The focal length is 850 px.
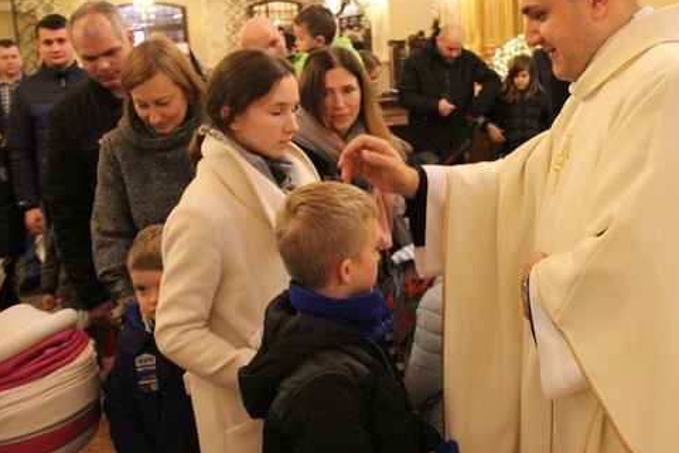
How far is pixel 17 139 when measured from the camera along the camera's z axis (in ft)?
12.0

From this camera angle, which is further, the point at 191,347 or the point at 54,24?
the point at 54,24

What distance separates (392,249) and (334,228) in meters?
1.09

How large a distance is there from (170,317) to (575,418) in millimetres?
908

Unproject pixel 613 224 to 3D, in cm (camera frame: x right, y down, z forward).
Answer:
(50, 0, 153)

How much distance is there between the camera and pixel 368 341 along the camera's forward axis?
5.41 ft

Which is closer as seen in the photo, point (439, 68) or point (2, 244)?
point (2, 244)

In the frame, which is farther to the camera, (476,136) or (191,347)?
(476,136)

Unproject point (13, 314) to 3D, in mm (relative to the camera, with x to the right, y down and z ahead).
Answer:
(-872, 238, 2376)

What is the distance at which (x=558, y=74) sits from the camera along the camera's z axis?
6.23 ft

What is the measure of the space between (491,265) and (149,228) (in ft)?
3.03

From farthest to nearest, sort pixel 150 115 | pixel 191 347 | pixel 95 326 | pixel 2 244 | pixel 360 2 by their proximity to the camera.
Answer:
pixel 360 2 > pixel 2 244 > pixel 95 326 > pixel 150 115 > pixel 191 347

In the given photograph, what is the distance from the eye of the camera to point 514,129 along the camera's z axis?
242 inches

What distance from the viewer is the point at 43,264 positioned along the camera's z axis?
11.4 ft

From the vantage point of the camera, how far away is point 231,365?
1914 mm

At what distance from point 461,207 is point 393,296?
521 mm

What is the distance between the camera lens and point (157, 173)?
96.4 inches

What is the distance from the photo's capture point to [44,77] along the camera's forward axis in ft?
11.6

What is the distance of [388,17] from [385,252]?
14197mm

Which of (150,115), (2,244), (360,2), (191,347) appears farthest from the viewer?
(360,2)

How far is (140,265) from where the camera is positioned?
227cm

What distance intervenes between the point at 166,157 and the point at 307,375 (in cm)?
108

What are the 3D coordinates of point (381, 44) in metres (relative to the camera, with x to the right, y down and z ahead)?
(0.84, -3.60, 16.92)
